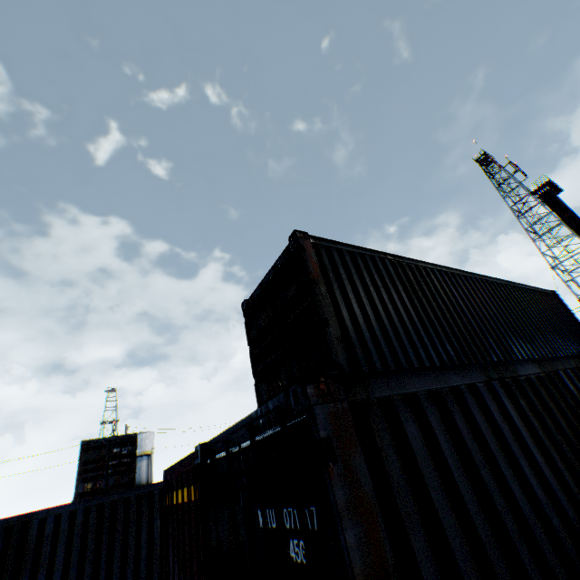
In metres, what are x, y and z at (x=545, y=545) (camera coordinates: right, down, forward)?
(1.81, 1.81, 2.05)

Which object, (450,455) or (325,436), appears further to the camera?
(450,455)

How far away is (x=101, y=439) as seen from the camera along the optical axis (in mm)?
15375

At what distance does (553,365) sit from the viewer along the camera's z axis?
12.6 ft

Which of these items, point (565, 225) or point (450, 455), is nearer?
point (450, 455)

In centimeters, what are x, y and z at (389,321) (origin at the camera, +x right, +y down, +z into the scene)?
(175, 55, 512)

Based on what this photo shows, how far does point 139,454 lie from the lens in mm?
46469

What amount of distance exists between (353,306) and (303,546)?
11.4ft

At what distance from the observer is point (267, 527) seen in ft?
6.79

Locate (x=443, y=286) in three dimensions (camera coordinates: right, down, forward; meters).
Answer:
(3.66, -0.08, 6.90)

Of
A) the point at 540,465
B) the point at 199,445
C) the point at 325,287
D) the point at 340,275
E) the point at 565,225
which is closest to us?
the point at 540,465

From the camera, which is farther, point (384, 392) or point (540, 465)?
point (540, 465)

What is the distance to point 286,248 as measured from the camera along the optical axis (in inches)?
210

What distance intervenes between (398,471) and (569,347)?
1060 cm

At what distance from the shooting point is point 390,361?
4520 millimetres

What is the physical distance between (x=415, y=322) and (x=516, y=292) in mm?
6188

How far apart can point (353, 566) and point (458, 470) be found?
1.13m

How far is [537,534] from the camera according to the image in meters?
2.08

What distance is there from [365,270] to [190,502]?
459 centimetres

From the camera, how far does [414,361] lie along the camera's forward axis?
4812 mm

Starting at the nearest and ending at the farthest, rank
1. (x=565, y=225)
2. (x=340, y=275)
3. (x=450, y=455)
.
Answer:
(x=450, y=455) → (x=340, y=275) → (x=565, y=225)

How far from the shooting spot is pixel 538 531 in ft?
6.88

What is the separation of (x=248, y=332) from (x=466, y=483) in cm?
499
